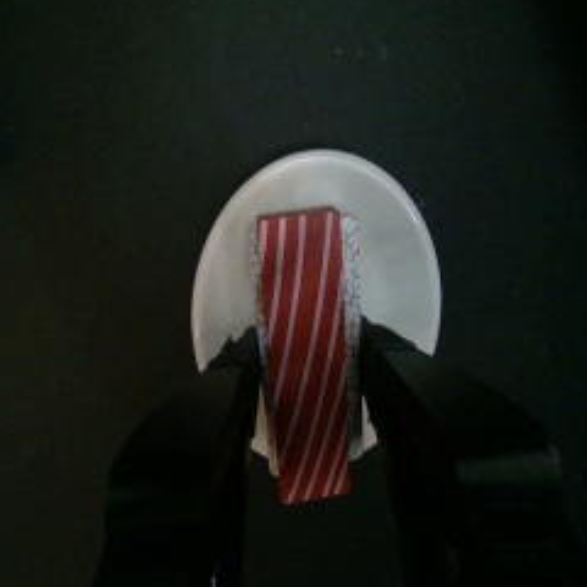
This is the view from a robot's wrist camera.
The range from the camera to the salmon sushi at pixel <309, 353> is 12.5 cm.
From where the picture was taken, the small white plate at pixel <392, 255> is about 15.5 cm away.
Of the spot at pixel <311, 382> and the spot at pixel <77, 191>, the one sitting further away is the spot at pixel <77, 191>.
From the camera's viewpoint, the closer of the spot at pixel <130, 23> and the spot at pixel <458, 233> is the spot at pixel <130, 23>.
